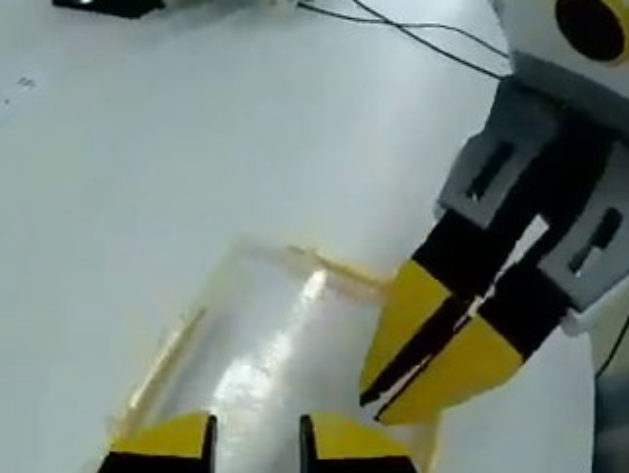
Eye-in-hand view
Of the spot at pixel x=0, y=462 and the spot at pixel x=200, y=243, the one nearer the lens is the spot at pixel x=0, y=462.
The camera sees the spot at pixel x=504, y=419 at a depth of 24 cm.
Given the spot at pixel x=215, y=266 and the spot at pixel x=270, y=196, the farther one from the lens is the spot at pixel x=270, y=196.
